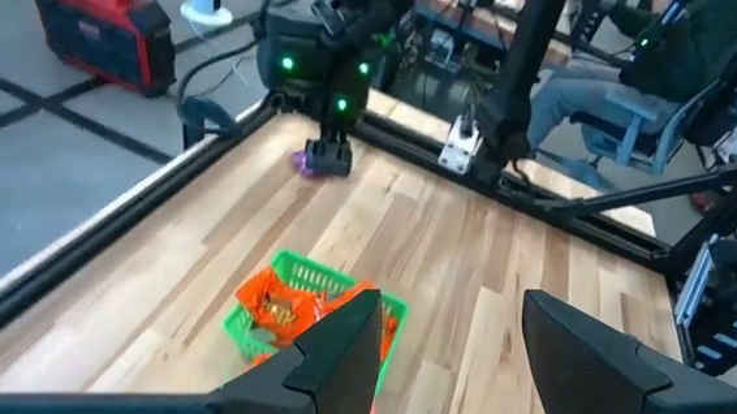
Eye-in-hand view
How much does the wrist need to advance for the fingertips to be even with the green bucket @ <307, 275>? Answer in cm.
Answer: 32.1 centimeters
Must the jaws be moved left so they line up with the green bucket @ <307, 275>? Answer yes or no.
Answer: yes
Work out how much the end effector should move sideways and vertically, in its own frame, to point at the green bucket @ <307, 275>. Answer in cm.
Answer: 13.3 centimeters left / 13.9 centimeters down
